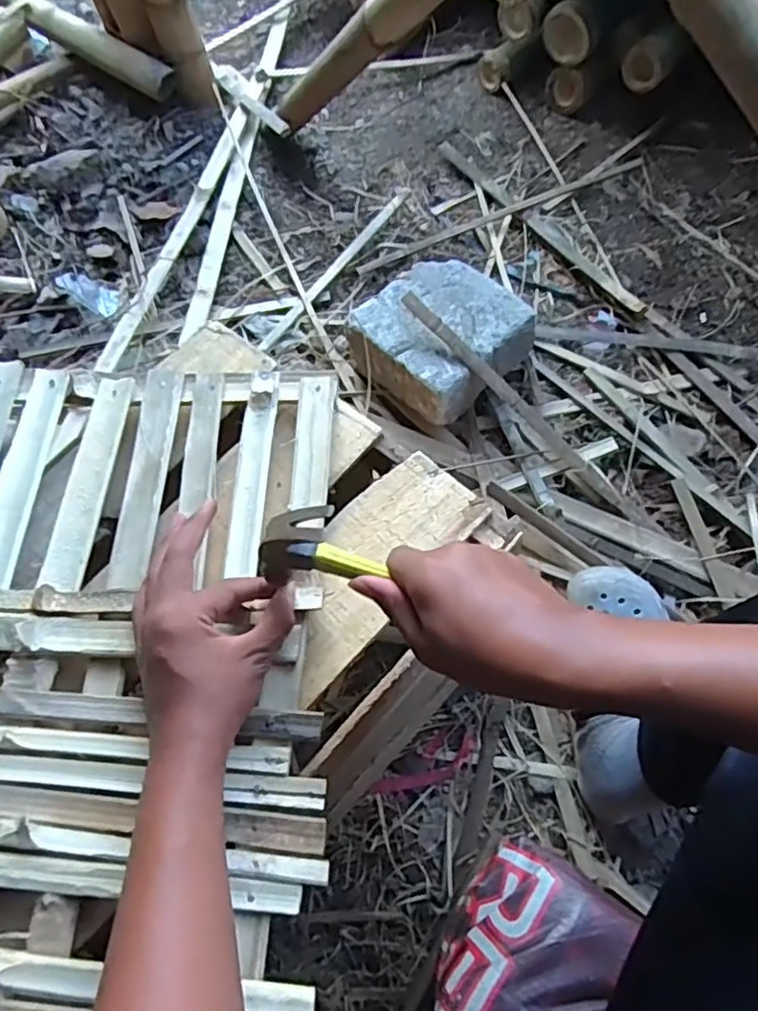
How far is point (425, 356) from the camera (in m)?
0.88
